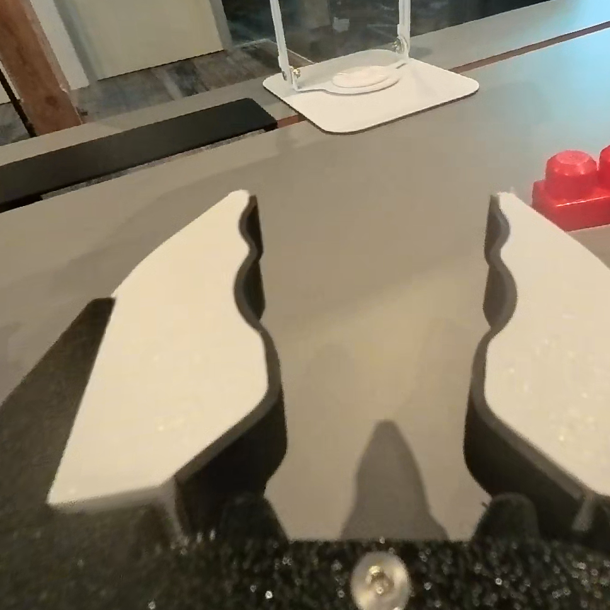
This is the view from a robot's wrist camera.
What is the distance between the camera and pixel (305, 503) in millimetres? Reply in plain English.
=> Its depth is about 195mm.
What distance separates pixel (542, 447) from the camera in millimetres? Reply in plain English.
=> Roughly 66mm from the viewpoint.
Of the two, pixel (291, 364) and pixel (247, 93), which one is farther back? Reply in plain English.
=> Pixel (247, 93), I'd say.
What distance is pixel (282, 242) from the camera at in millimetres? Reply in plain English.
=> Close to 321mm.
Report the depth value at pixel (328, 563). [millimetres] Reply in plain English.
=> Close to 56mm.
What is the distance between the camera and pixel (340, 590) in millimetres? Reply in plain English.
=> Approximately 54mm.
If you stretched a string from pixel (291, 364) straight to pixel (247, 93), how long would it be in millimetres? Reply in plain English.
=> Somewhere around 428mm.
